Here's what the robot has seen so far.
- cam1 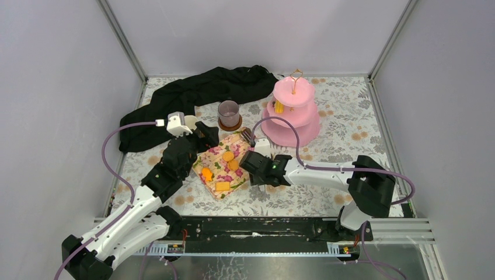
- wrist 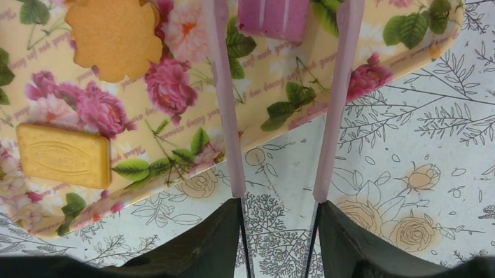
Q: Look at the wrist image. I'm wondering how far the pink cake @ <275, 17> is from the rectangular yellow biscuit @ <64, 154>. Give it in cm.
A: Close to 15 centimeters.
